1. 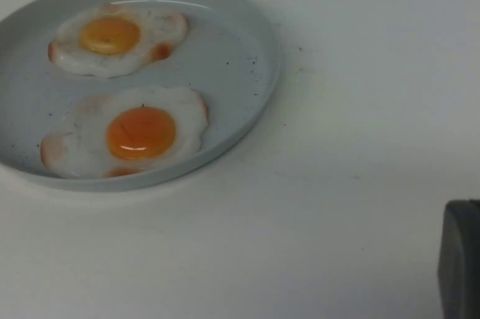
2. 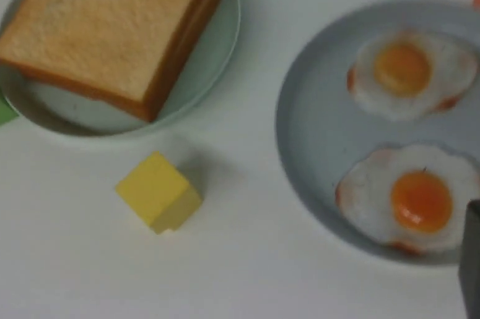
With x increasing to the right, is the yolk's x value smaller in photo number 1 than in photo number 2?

yes

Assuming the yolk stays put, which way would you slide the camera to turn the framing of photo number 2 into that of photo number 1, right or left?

right

